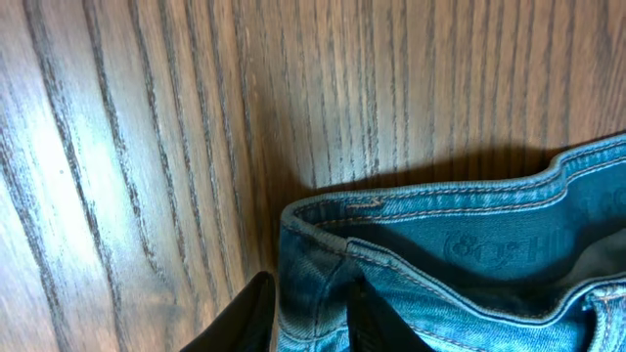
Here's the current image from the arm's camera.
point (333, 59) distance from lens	0.090 metres
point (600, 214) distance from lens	0.112 metres
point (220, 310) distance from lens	0.109 metres
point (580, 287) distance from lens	0.104 metres
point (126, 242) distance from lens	0.095 metres
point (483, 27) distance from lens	0.095 metres
